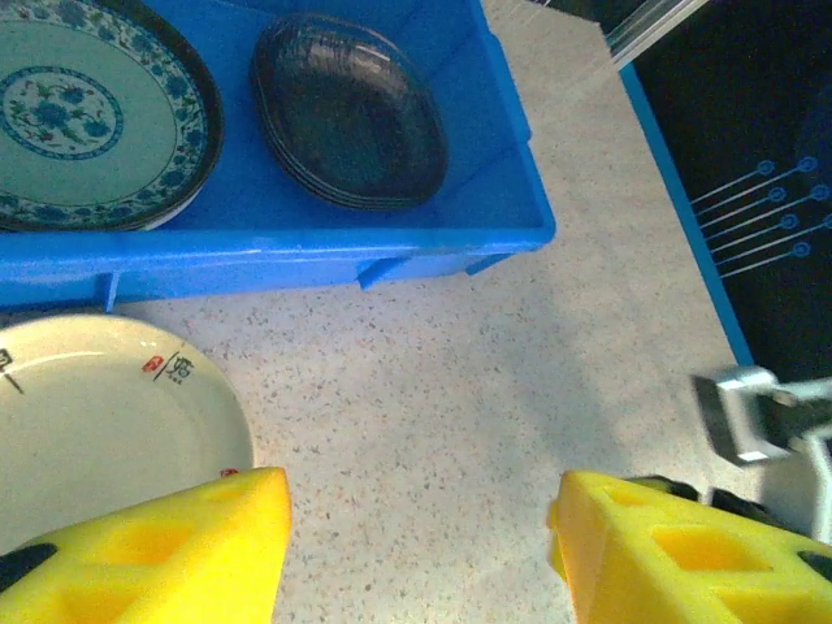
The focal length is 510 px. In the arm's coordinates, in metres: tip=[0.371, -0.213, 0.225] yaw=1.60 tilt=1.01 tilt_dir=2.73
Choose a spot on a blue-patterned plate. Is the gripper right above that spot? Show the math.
Blue-patterned plate: pixel (78, 117)
Spot straight below the gripper: (191, 513)
Gap right in the image ≈ -0.095 m
Gap up in the image ≈ 0.187 m
Image right, in the arm's axes = (cos(yaw), sin(yaw)) = (cos(1.60), sin(1.60)) = (-0.029, 1.000)
Image up, in the arm's axes = (-sin(yaw), cos(yaw)) = (-1.000, -0.029)
Move = gap right · image right + gap up · image up = -0.095 · (-0.029, 1.000) + 0.187 · (-1.000, -0.029) = (-0.184, -0.100) m
Goal = tip + move = (0.371, -0.213) + (-0.184, -0.100) = (0.187, -0.313) m
Distance to move = √((-0.184)² + (-0.100)²) = 0.209 m
Lined up (within 0.02 m)? 0.209 ≥ 0.02, so no
